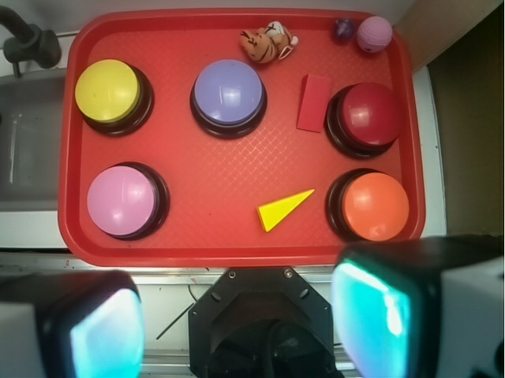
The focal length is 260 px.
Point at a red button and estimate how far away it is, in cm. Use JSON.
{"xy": [372, 112], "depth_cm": 26.6}
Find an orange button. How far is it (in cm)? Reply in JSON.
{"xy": [375, 201], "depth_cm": 25.9}
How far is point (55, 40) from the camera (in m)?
0.29
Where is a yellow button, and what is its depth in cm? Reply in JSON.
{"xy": [107, 88], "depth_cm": 26.5}
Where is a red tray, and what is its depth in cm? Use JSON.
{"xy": [218, 179], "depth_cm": 29.4}
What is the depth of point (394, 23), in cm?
30.1
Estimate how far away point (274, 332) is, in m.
0.20
